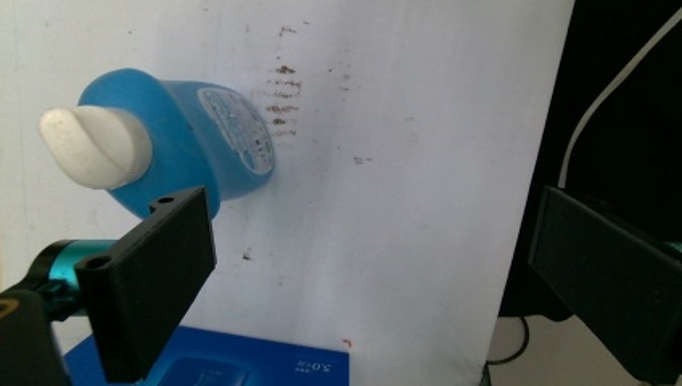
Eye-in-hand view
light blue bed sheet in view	no
bottle in view	yes
the spot at pixel 456,250 depth from viewpoint (centimetres)	33.9
